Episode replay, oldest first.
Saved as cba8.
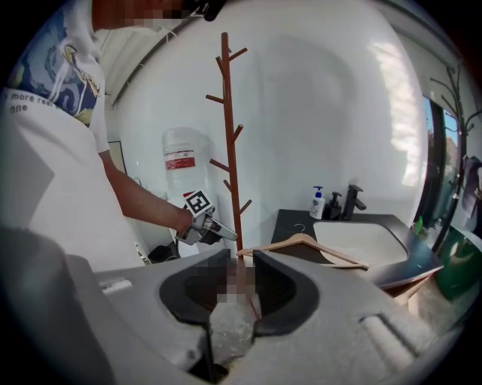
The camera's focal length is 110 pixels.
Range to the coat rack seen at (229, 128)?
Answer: 40.4 centimeters
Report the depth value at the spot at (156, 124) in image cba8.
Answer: 88.6 centimeters
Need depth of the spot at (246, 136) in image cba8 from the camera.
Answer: 63.1 centimeters
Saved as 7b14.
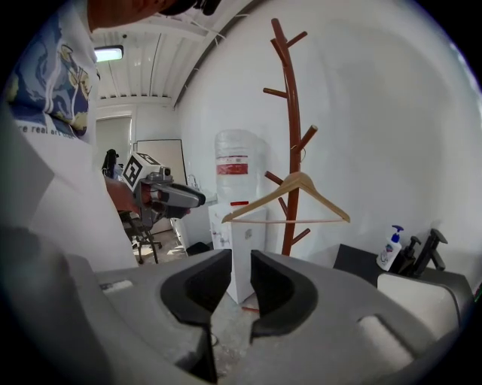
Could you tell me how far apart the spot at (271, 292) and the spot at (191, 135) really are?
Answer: 197.1 centimeters
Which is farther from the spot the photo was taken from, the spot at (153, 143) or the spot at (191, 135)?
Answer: the spot at (153, 143)
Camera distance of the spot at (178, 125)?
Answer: 218.3 centimeters
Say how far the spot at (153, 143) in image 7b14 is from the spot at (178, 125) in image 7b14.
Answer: 72.2 centimeters
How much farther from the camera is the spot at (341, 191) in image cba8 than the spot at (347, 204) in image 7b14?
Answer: 13.5 centimeters
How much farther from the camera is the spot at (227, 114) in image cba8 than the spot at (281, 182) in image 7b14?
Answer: 7.1 centimeters
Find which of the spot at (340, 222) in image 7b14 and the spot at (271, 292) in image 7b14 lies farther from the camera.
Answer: the spot at (340, 222) in image 7b14
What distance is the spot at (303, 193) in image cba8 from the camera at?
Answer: 60.7 centimeters
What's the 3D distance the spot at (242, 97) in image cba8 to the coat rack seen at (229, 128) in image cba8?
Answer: 36.5 centimeters
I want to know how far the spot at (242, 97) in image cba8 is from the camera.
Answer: 56.0 centimeters
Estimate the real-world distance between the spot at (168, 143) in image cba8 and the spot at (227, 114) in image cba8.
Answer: 41.7 centimeters
